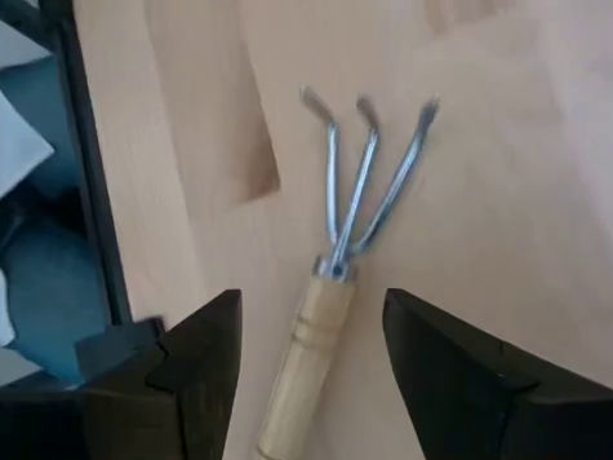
### Any wooden-handled fork in view?
Yep

